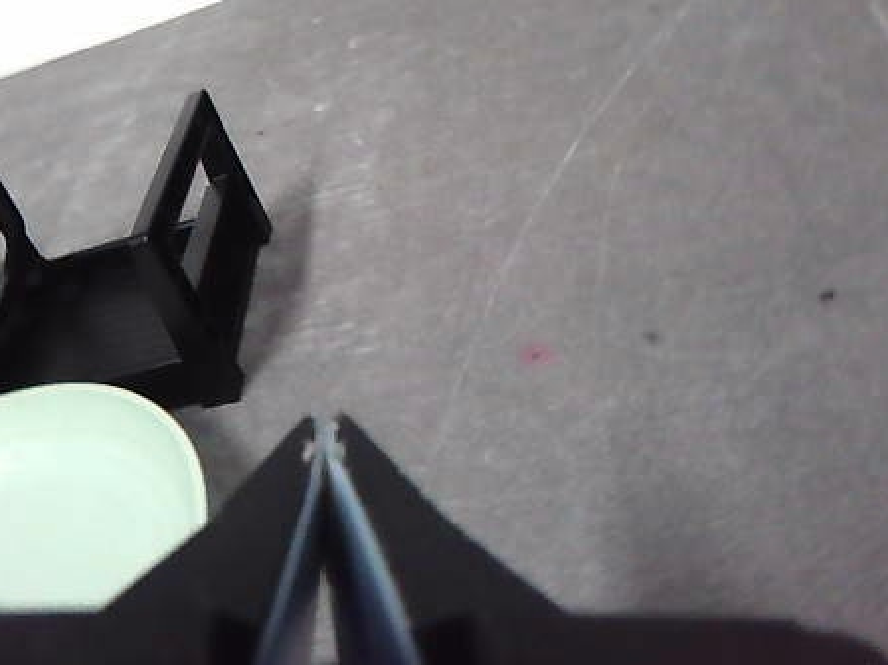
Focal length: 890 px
<question>The green plate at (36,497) sideways from the fingers: how far?
Options: 10.4cm left | 10.4cm right</question>
<answer>10.4cm left</answer>
